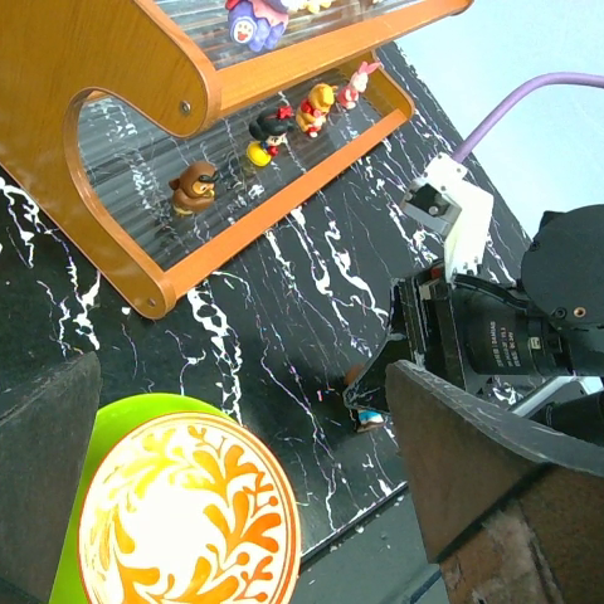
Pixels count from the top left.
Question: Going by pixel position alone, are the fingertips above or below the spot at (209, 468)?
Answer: Above

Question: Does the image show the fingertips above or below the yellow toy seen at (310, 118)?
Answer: Below

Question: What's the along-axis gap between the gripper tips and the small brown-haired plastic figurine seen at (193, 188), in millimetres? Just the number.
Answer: 205

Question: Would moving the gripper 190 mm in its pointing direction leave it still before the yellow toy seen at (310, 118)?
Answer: Yes

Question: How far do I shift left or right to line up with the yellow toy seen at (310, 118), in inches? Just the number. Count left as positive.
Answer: -2.3

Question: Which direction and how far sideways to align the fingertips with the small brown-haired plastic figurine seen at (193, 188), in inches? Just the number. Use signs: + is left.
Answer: 1.6

